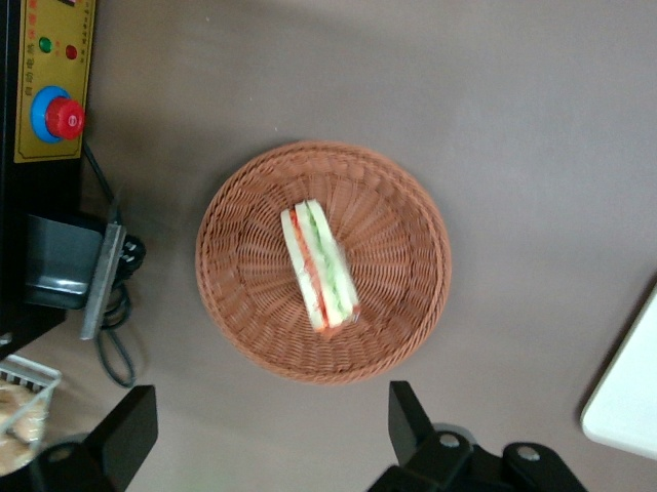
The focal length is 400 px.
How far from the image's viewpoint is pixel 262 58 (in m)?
0.445

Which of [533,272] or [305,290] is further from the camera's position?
[533,272]

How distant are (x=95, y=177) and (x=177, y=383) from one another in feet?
0.998

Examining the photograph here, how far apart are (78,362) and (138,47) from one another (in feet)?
1.450

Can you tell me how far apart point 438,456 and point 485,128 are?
0.427 m

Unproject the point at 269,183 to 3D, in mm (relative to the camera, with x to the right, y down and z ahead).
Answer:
(-71, -78, 461)

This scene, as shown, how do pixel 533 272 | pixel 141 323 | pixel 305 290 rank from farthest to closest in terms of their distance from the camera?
pixel 141 323, pixel 533 272, pixel 305 290

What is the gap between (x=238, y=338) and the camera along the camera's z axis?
0.491 metres

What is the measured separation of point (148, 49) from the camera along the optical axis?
45.0 cm

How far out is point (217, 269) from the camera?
477 millimetres

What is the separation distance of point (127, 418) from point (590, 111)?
515mm

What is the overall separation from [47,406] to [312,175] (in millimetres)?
505

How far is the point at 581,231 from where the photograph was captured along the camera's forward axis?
0.475 m

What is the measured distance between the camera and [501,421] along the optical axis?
1.829ft

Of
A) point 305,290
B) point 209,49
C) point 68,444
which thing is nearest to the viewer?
point 68,444

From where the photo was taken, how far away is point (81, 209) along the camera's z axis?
0.507 m

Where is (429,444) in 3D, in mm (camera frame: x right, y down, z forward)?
(26, 51, 104)

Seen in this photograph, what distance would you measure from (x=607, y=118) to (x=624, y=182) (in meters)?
0.078

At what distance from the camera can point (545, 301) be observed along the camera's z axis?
504 mm

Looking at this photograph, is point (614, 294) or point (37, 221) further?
point (614, 294)

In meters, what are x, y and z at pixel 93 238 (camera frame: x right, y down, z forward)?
(-0.265, -0.015, 0.443)

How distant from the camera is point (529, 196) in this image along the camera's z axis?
0.468 m

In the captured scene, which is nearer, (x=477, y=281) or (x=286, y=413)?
(x=477, y=281)
